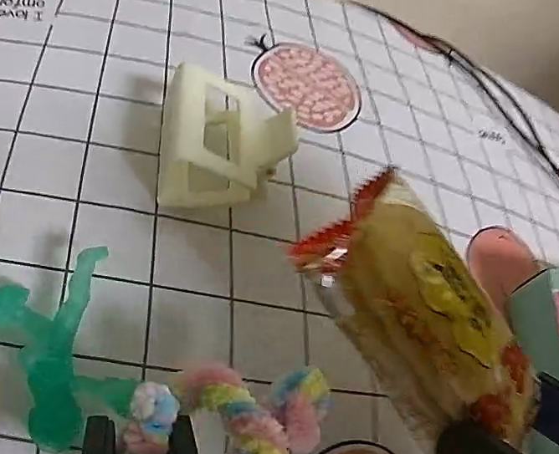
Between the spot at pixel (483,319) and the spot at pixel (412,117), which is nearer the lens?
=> The spot at pixel (483,319).
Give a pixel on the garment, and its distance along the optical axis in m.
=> Not in frame.
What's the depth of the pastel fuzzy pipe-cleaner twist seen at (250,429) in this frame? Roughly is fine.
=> 0.11 metres.
